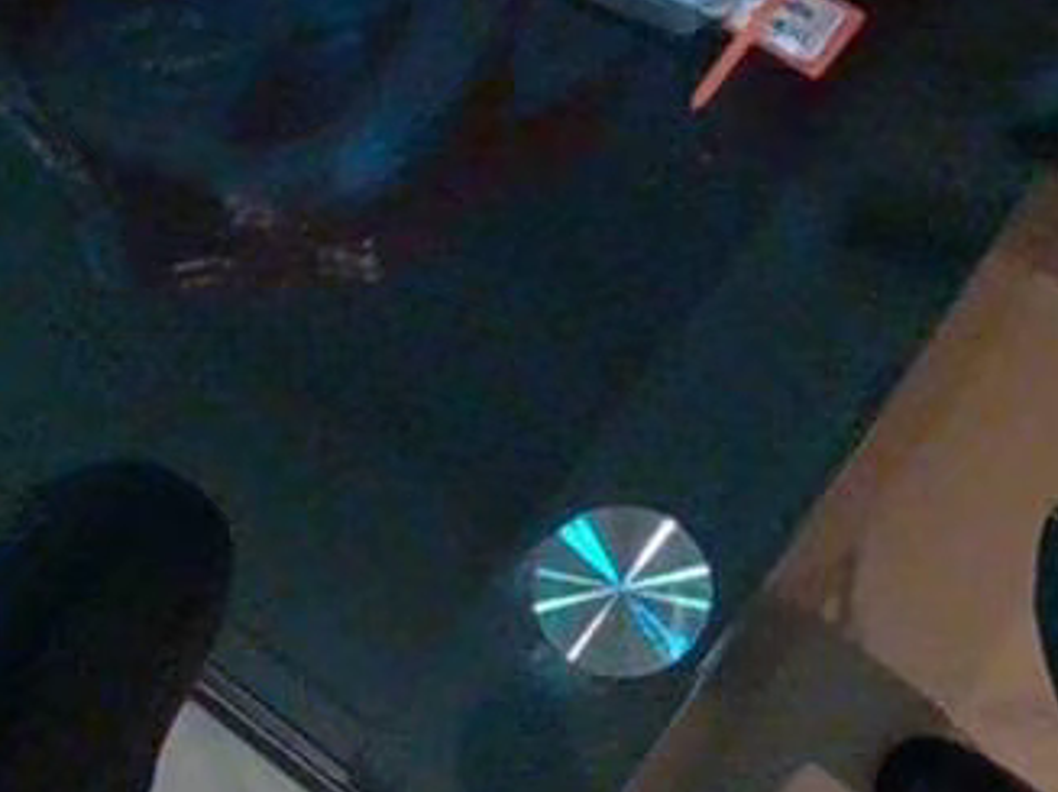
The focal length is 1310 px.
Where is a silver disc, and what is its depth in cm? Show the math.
Position in the image: (616, 593)
Endpoints: (531, 612), (711, 572)
Size in pixels = sqrt((711 - 531)^2 + (612 - 572)^2) = 184 px
Physical size: about 2.9 cm
Distance from the camera = focal length * physical size / size in pixels = 1310 * 2.9 / 184 = 20.6 cm
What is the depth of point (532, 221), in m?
0.235
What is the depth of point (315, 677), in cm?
20.6
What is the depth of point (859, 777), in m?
0.742
